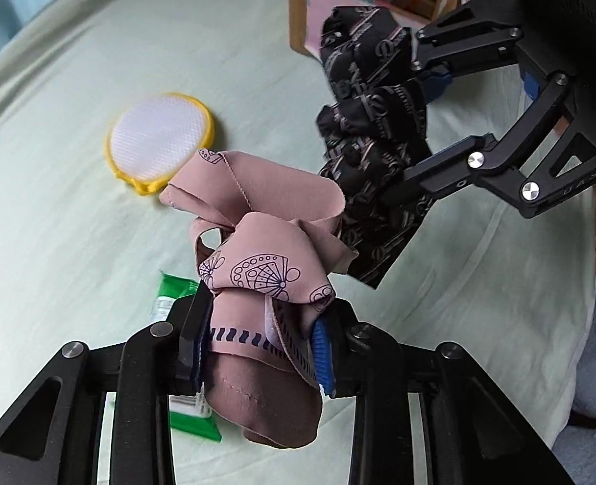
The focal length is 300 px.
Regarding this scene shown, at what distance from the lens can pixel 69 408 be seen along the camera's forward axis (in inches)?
1.71

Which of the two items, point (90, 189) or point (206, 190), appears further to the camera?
point (90, 189)

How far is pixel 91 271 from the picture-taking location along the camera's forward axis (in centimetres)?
20.7

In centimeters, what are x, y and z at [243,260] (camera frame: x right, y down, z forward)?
(-1.6, 0.5, 8.6)

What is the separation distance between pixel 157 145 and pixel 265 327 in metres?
0.225

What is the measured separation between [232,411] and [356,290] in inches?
6.41

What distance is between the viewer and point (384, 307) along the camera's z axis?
218 mm

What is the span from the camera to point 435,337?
21.1cm

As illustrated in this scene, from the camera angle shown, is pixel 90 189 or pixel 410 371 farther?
pixel 90 189

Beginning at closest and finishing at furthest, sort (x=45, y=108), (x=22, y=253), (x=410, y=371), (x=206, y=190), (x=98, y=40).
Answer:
(x=410, y=371)
(x=206, y=190)
(x=22, y=253)
(x=45, y=108)
(x=98, y=40)

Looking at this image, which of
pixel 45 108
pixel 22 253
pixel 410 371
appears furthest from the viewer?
pixel 45 108

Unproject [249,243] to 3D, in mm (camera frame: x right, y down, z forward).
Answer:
(-14, 0, 88)

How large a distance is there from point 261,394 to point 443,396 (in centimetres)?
4.7

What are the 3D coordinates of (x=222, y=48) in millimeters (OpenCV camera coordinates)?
(-88, -239, 304)

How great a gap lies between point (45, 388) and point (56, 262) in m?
0.221

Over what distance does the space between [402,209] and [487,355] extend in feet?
0.575

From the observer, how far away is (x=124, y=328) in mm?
196

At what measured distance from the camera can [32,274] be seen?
196 millimetres

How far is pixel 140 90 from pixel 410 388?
0.361m

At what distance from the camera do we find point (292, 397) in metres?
0.081

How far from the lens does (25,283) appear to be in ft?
0.631

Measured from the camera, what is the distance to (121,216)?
8.88 inches

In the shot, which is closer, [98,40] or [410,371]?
[410,371]
